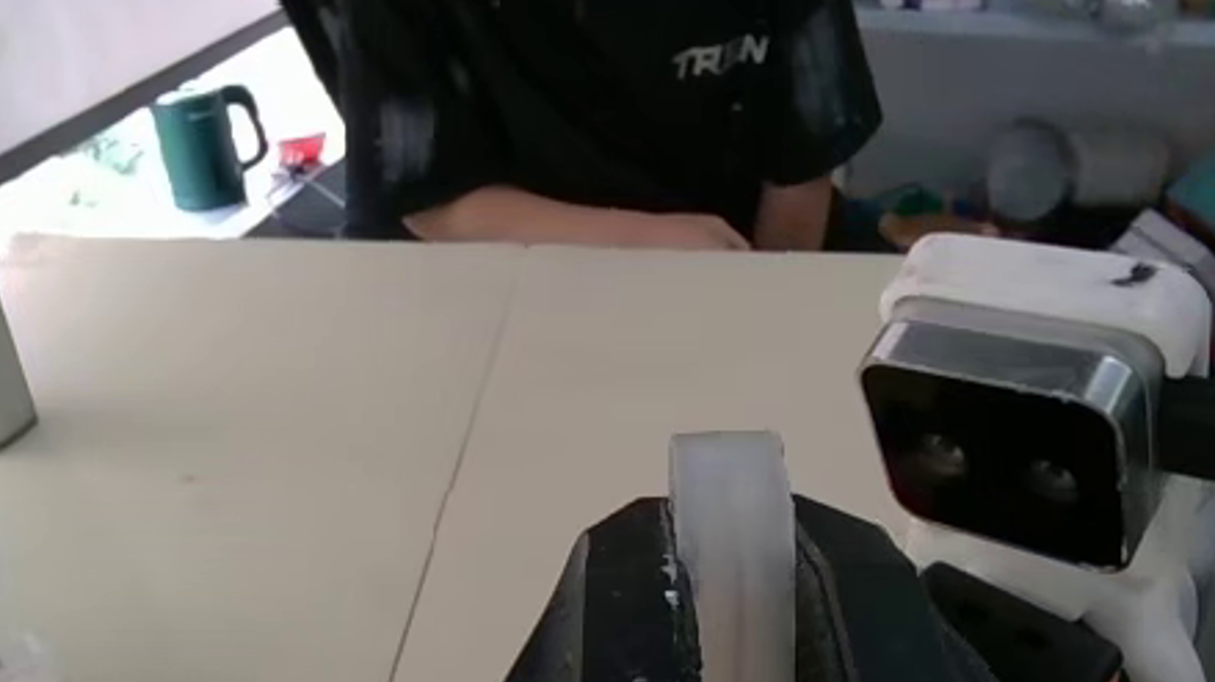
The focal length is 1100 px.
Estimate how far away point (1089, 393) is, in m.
0.151
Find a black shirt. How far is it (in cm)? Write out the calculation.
Position in the image: (675, 67)
Endpoints: (343, 15), (851, 11)
Size in the image = √((851 − 343)² + (15 − 11)²) = 508 px
True size ≈ 43.9 cm
Depth = focal length × true size ÷ size in the image = 1100 × 43.9 ÷ 508 = 95.1 cm
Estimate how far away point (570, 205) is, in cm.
96.5
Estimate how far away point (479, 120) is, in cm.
95.1
